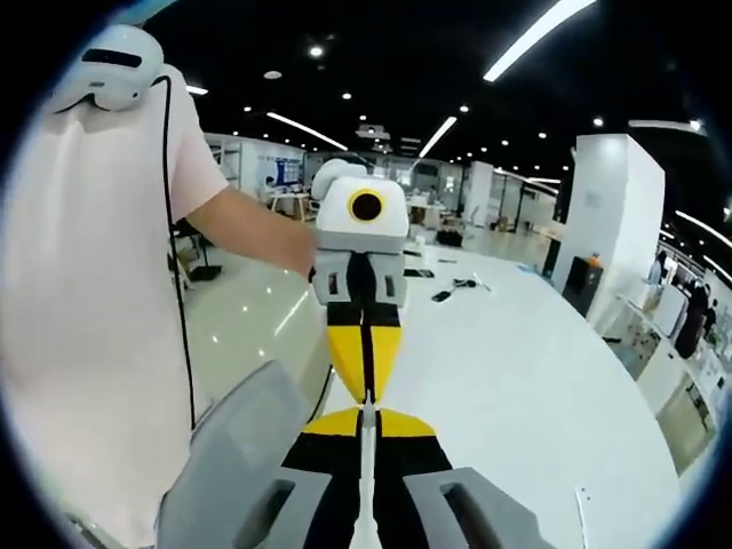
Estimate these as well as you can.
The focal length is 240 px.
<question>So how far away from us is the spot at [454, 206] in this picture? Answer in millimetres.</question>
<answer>5862</answer>
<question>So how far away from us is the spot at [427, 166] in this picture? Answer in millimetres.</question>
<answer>5555</answer>
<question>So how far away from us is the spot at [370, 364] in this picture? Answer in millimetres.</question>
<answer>135</answer>
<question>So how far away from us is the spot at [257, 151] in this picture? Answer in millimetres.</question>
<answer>4741</answer>
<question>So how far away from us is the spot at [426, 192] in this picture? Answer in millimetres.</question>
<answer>5844</answer>
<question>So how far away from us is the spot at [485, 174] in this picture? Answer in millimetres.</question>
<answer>5192</answer>
